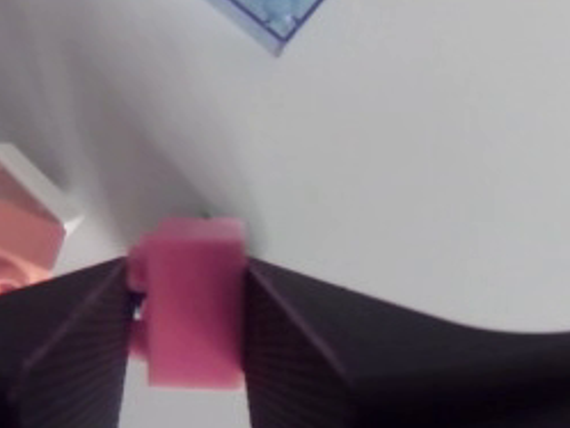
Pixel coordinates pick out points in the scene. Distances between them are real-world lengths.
- pixel (30, 19)–pixel (559, 268) distance: 20 centimeters
- closer one (pixel (165, 46), pixel (303, 307)): pixel (303, 307)
- lens-to-pixel (30, 19) distance: 14 centimeters
- sensor-to-pixel (97, 127) distance: 14 centimeters
